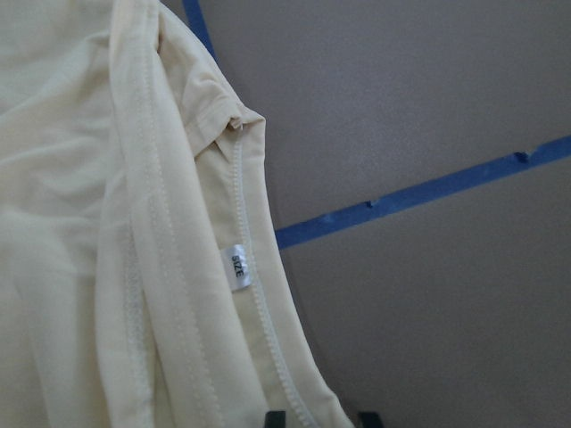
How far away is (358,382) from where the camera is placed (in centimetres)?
16.5

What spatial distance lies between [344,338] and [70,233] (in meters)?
0.14

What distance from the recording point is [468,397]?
0.520 feet

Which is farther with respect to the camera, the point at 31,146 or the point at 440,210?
the point at 31,146

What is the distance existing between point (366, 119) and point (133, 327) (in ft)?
0.49

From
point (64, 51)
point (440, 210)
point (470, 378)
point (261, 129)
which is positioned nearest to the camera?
point (470, 378)

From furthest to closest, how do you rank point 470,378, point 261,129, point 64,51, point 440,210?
point 64,51 > point 261,129 > point 440,210 > point 470,378

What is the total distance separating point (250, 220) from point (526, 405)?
0.439 ft

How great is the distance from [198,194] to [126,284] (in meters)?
0.05

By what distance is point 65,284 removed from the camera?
186 millimetres

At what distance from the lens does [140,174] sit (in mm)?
183

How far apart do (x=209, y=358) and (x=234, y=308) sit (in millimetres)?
21

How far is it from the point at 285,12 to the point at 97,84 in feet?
0.40

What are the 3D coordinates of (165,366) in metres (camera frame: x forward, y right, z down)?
(0.162, -0.048, 0.060)

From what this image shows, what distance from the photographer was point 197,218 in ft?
0.58

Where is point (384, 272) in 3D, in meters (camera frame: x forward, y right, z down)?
(0.183, 0.043, 0.026)

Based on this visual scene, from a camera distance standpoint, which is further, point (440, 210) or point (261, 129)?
point (261, 129)

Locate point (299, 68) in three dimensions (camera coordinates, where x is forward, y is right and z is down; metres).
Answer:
(0.237, 0.007, -0.083)

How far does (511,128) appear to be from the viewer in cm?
20.5

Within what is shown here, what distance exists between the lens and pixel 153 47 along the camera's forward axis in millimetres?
218

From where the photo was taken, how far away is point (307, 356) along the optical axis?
0.16m

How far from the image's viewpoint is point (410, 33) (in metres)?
0.24
